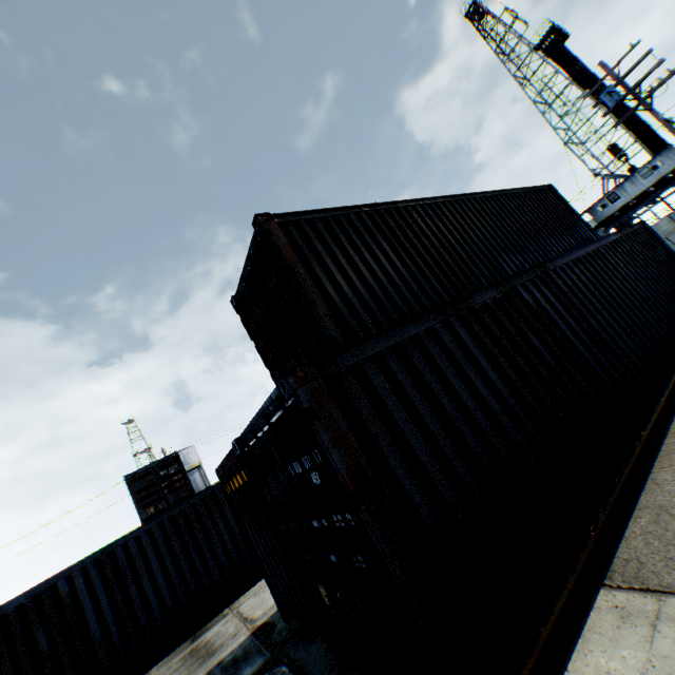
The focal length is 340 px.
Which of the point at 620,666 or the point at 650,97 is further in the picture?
the point at 650,97

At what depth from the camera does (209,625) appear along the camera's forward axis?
27.7 ft

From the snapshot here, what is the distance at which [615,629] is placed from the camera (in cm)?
262

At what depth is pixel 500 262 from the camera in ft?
27.0

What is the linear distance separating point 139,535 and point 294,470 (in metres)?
8.51

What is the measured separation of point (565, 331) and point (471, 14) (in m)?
52.7

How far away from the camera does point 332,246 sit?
601cm

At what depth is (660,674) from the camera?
219cm

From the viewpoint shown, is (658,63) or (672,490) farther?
(658,63)

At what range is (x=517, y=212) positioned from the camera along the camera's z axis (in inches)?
398

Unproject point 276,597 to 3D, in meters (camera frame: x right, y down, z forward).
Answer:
(-1.10, 4.73, 6.14)

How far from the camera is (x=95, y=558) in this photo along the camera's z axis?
850 cm

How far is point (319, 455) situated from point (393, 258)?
4646 millimetres

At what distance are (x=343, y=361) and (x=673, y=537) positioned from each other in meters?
3.43

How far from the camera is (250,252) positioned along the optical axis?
6242mm

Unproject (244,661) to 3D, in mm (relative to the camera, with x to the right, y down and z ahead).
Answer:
(-1554, 5398, 5617)

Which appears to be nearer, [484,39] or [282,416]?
[282,416]

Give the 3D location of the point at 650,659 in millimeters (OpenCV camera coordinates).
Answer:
(2128, 2193, 2297)

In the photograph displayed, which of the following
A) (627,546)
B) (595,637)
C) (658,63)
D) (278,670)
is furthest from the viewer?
(658,63)

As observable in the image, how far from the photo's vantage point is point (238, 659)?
5797 millimetres

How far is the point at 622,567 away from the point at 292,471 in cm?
319

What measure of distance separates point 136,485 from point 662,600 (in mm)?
19674

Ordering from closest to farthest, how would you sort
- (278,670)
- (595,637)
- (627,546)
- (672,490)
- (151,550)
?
1. (595,637)
2. (627,546)
3. (672,490)
4. (278,670)
5. (151,550)
